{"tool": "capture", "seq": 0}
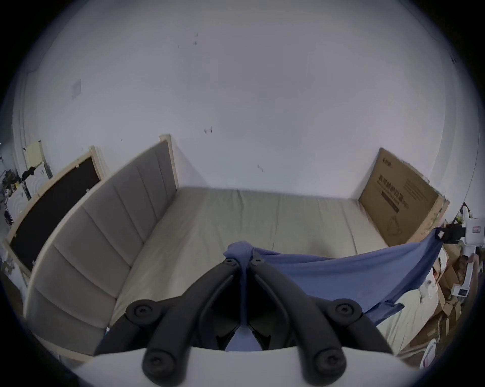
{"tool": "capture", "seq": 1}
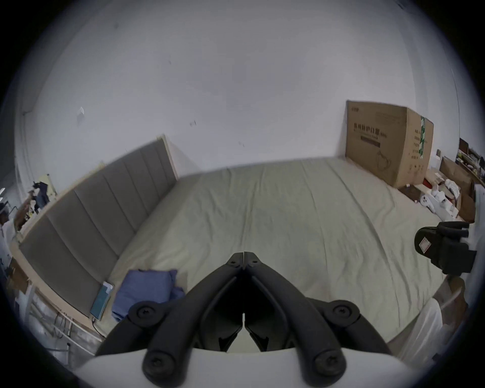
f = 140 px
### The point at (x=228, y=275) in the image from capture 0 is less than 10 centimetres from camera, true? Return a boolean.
True

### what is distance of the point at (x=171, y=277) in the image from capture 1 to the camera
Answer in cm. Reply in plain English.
36.0 centimetres.

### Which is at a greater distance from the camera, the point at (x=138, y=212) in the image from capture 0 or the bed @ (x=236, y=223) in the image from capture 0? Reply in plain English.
I think the bed @ (x=236, y=223) in the image from capture 0.

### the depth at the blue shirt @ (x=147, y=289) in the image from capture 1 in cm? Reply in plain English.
It's roughly 31.4 centimetres from the lens.

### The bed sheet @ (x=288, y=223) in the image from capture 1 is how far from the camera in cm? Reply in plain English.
Somewhere near 50.5 centimetres.

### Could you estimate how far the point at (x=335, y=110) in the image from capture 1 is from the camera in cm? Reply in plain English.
The point at (x=335, y=110) in the image from capture 1 sits about 86.5 centimetres away.

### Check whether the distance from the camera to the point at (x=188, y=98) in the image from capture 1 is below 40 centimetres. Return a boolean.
False

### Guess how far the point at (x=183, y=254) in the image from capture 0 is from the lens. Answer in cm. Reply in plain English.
Close to 55.6 centimetres.

